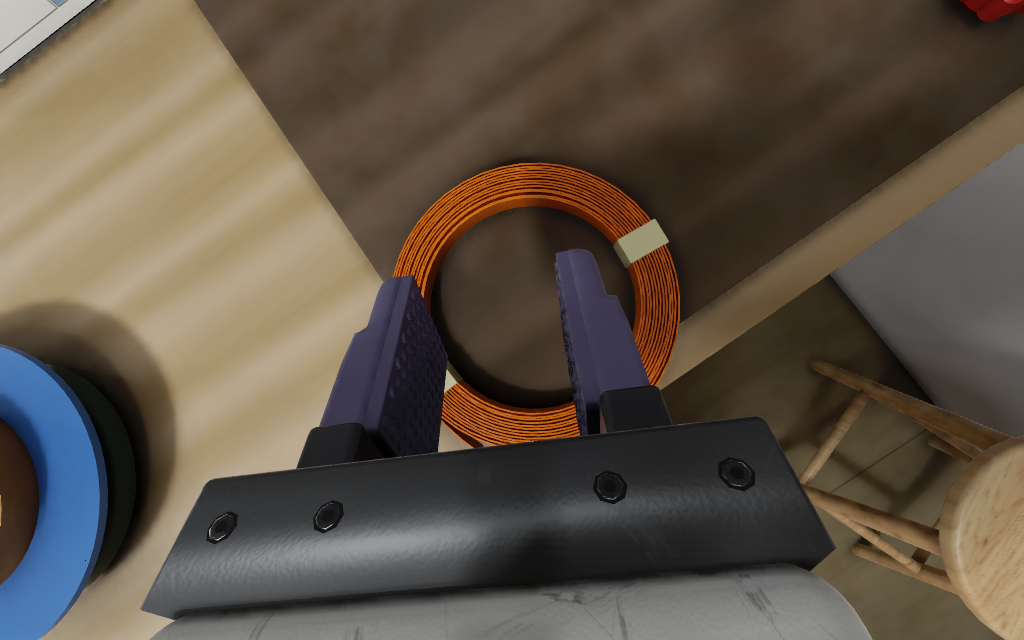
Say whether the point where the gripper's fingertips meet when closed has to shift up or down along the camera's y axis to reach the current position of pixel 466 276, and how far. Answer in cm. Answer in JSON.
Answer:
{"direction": "up", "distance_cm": 2.1}

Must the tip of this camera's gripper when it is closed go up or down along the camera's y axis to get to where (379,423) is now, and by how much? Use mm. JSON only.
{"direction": "down", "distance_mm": 24}

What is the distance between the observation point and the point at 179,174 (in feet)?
0.849

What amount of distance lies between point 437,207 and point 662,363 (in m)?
0.142

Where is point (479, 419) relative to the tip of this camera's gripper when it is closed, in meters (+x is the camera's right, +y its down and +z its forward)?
(-0.012, 0.054, 0.080)

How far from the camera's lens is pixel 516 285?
22.7 centimetres

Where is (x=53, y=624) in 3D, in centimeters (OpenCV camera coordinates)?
(-24.0, 15.9, 21.4)

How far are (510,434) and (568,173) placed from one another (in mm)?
139

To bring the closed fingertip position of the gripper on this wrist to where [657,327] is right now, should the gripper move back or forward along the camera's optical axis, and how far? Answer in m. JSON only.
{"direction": "forward", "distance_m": 0.074}

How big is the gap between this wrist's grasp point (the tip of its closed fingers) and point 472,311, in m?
0.099

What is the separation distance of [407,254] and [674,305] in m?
0.141

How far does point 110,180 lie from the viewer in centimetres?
26.3

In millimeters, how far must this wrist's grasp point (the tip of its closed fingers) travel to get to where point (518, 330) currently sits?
95

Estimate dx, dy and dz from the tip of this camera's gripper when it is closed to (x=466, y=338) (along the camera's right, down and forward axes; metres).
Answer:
(-0.020, 0.013, 0.097)

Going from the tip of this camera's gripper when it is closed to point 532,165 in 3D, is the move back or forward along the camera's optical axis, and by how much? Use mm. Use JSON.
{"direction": "forward", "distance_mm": 86}

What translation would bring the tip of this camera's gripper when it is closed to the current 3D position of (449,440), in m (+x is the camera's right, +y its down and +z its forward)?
(-0.030, 0.072, 0.103)

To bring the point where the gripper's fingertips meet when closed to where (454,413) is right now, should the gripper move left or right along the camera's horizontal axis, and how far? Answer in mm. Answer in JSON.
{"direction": "left", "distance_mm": 25}

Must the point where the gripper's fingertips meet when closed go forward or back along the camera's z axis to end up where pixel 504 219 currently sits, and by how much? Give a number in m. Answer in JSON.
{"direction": "forward", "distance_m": 0.098}

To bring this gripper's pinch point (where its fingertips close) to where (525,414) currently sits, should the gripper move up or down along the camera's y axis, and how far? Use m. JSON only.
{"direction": "down", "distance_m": 0.052}

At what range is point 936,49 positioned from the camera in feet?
0.699
